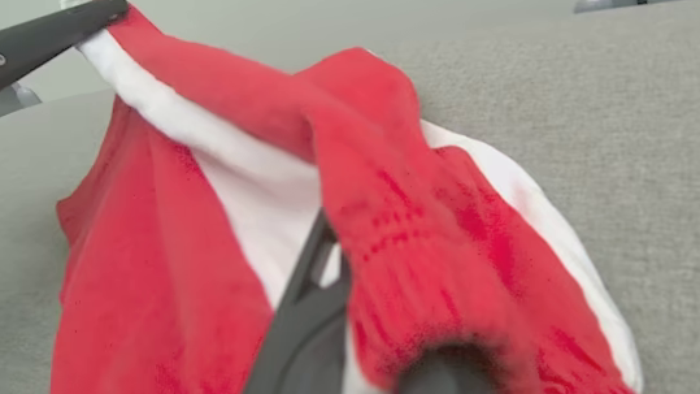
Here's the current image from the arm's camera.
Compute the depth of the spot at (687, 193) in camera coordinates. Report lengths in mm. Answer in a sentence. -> The distance from the camera to the spot at (687, 193) comes out to 212 millimeters.
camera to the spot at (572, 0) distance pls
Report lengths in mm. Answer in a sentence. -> The camera is separated from the spot at (572, 0) by 634 millimeters.
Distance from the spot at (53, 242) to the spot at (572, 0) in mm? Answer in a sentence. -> The vector from the spot at (572, 0) to the spot at (53, 242) has a length of 531 millimeters.
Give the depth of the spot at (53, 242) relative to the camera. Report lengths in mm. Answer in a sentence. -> The spot at (53, 242) appears at a camera distance of 358 millimeters.
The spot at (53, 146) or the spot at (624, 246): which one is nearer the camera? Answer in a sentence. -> Checking the spot at (53, 146) against the spot at (624, 246), the one with less depth is the spot at (624, 246).
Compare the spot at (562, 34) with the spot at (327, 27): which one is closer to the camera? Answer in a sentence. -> The spot at (562, 34) and the spot at (327, 27) differ in depth, and the closer of them is the spot at (562, 34).
